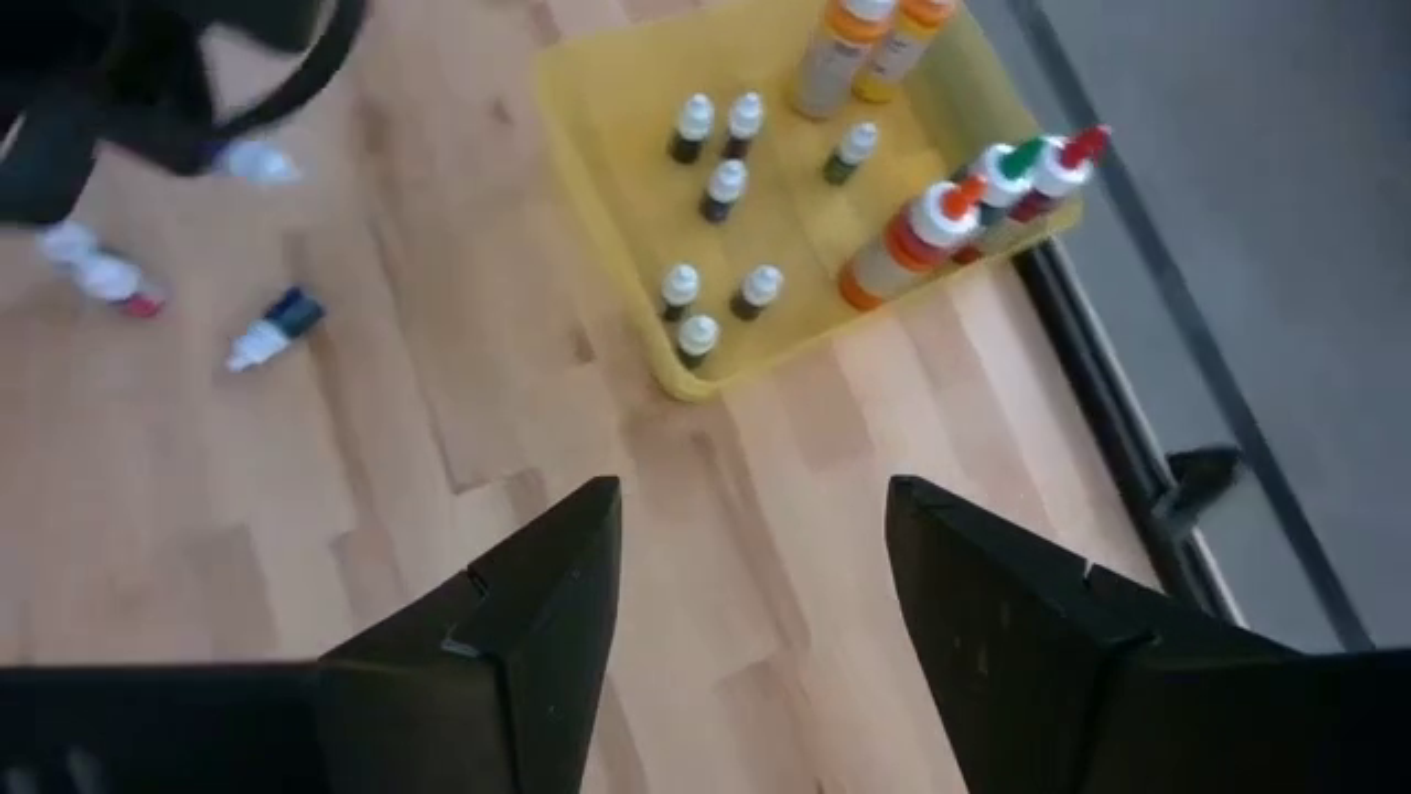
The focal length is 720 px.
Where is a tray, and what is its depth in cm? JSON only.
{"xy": [620, 78], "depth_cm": 38.3}
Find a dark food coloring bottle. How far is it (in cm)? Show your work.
Pixel: (697, 113)
Edges: (682, 161), (703, 96)
Size in the image = sqrt((703 - 682)**2 + (161 - 96)**2) = 68 px
Real size ~ 3.9 cm
Depth = focal length * real size / size in the image = 720 * 3.9 / 68 = 41.3 cm
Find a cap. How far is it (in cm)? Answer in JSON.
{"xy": [746, 111], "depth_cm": 39.0}
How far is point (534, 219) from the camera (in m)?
0.392
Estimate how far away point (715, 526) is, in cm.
37.1
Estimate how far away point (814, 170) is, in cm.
43.9
